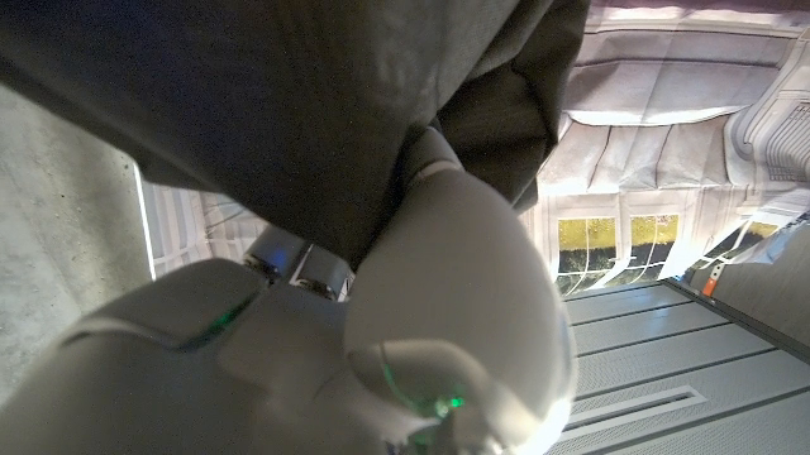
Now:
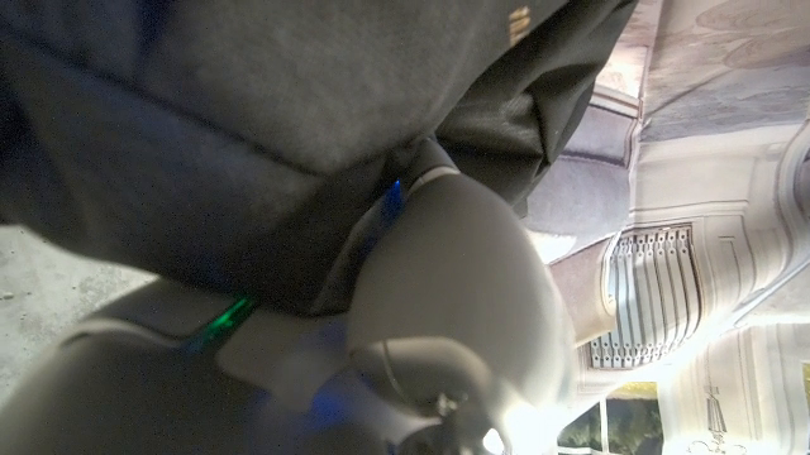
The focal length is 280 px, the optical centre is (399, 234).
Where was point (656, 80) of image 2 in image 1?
out of view
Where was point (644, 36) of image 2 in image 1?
out of view
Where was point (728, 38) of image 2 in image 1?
out of view
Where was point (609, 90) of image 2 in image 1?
out of view
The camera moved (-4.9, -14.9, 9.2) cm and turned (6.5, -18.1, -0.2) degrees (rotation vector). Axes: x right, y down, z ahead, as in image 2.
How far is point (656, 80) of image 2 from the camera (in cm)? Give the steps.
Same point in image 1: out of view, so can't triangulate
Depth ≈ 34.1 cm
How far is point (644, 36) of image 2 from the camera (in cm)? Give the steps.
Same point in image 1: out of view, so can't triangulate
Depth ≈ 31.5 cm
